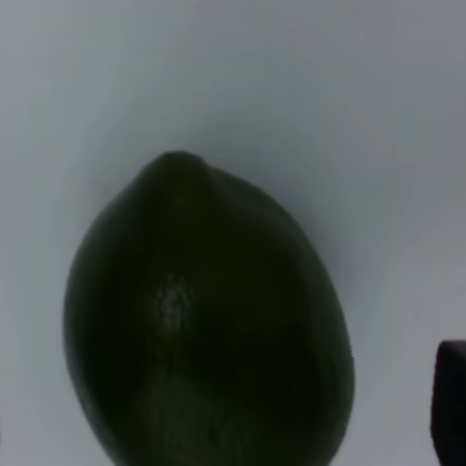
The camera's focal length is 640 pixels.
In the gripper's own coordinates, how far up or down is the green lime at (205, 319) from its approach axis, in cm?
1.1 centimeters up

